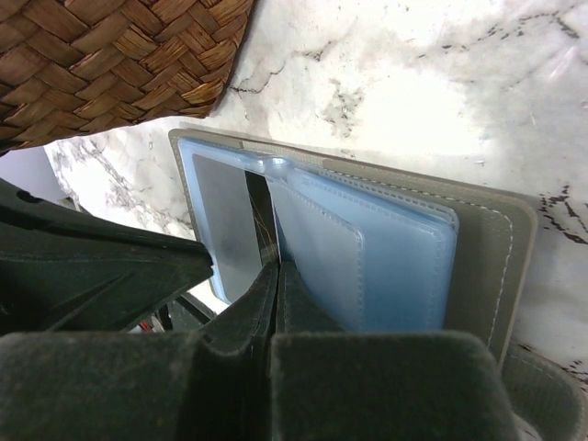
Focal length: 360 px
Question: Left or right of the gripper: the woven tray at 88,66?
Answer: left

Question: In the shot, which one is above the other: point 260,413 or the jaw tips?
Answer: the jaw tips

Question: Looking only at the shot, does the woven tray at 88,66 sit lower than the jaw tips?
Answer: no

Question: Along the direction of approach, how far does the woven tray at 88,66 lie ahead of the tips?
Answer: 0.011 m

